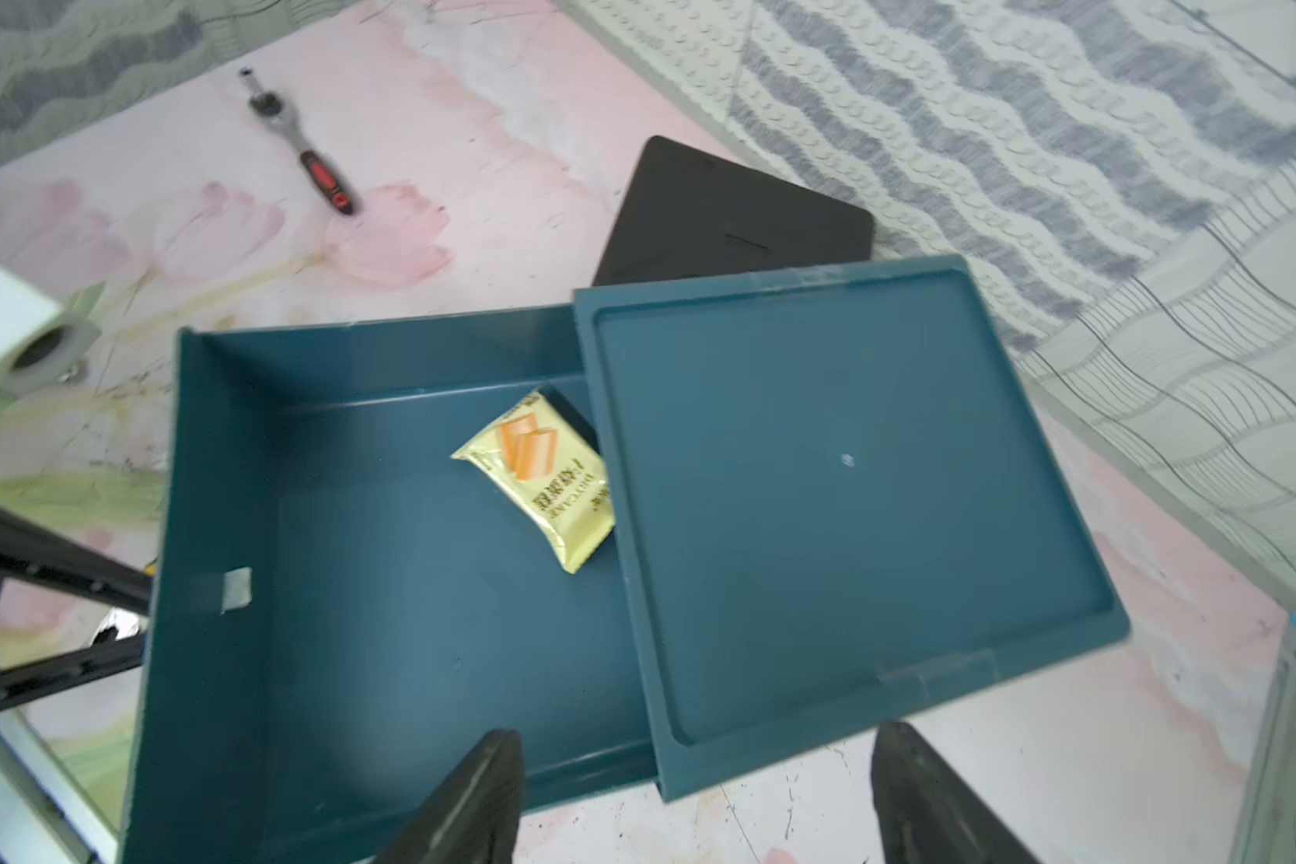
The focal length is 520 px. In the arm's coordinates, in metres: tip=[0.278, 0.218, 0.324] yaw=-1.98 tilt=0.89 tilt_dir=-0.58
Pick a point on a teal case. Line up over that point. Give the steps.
Teal case: pixel (842, 484)
Going straight down, the gripper lands at: (641, 733)
Gap right in the image ≈ 0.079 m
Gap up in the image ≈ 0.087 m
Image right, in the arm's axes = (cos(yaw), sin(yaw)) = (cos(-1.98), sin(-1.98)) = (-0.398, -0.917)
Image up, in the arm's axes = (-sin(yaw), cos(yaw)) = (0.917, -0.398)
Move = gap right × image right + gap up × image up = 0.079 × (-0.398, -0.917) + 0.087 × (0.917, -0.398) = (0.048, -0.107) m
New position = tip + move = (0.278, 0.218) + (0.048, -0.107) = (0.326, 0.111) m
Length of the move = √(0.048² + (-0.107)²) = 0.117 m
Already lined up (within 0.02 m)? 0.117 ≥ 0.02, so no
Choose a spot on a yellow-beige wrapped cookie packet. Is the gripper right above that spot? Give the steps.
Yellow-beige wrapped cookie packet: pixel (534, 476)
Going straight down, the gripper lands at: (641, 733)
Gap right in the image ≈ -0.049 m
Gap up in the image ≈ 0.099 m
Image right, in the arm's axes = (cos(yaw), sin(yaw)) = (cos(-1.98), sin(-1.98)) = (-0.398, -0.917)
Image up, in the arm's axes = (-sin(yaw), cos(yaw)) = (0.917, -0.398)
Move = gap right × image right + gap up × image up = -0.049 × (-0.398, -0.917) + 0.099 × (0.917, -0.398) = (0.110, 0.006) m
New position = tip + move = (0.278, 0.218) + (0.110, 0.006) = (0.388, 0.224) m
Length of the move = √(0.110² + 0.006²) = 0.110 m
Lined up (within 0.02 m)? 0.110 ≥ 0.02, so no
